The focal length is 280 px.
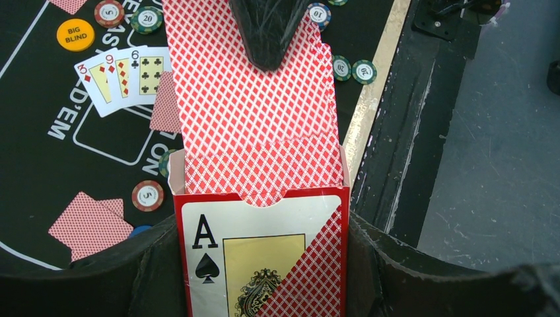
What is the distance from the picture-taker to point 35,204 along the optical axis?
361mm

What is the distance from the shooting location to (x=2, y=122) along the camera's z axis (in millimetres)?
373

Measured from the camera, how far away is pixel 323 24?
42.9cm

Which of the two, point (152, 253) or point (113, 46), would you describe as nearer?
point (152, 253)

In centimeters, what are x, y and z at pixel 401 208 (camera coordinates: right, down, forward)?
(16.6, 6.7, 40.3)

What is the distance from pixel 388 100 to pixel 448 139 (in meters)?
0.107

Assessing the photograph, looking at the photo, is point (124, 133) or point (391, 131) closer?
point (124, 133)

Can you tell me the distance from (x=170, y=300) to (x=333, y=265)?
6.1 cm

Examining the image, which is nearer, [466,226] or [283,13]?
[283,13]

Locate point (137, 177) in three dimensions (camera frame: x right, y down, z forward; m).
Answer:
(-0.197, 0.023, 0.379)

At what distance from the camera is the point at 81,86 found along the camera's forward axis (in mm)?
391

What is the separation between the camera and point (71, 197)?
1.201 feet

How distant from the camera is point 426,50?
451 millimetres

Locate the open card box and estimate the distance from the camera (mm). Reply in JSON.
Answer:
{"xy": [290, 277], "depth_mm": 109}

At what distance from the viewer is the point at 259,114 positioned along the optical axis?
114 millimetres

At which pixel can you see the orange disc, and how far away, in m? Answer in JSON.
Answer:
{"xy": [74, 34], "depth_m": 0.401}

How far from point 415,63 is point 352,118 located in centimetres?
14.1

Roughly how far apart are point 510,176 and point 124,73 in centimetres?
59.1

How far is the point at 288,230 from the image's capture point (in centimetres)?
10.5
